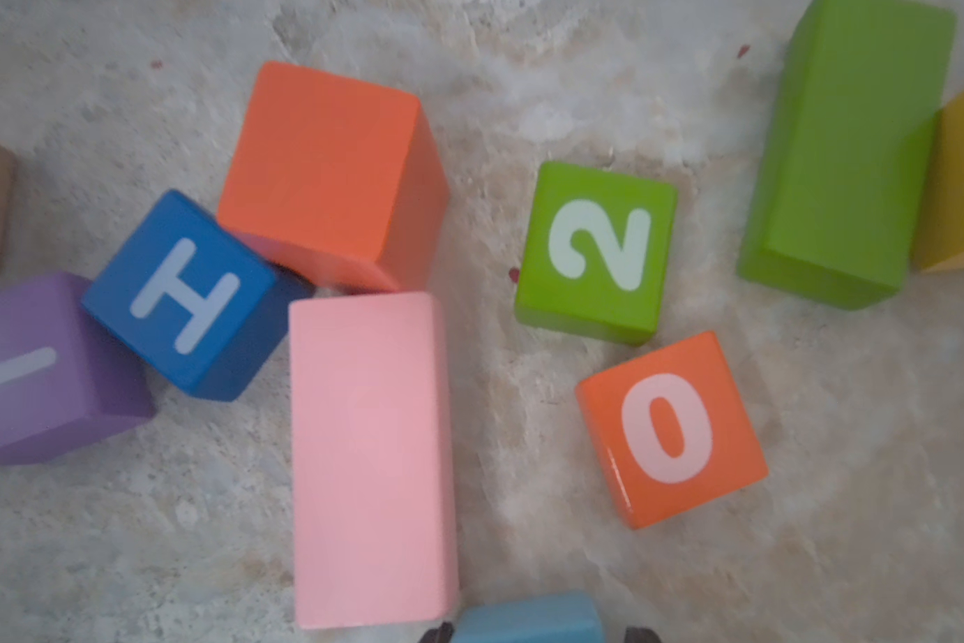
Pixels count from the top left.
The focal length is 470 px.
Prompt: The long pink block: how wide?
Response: 0.032 meters

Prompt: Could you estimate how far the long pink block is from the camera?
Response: Depth: 0.094 meters.

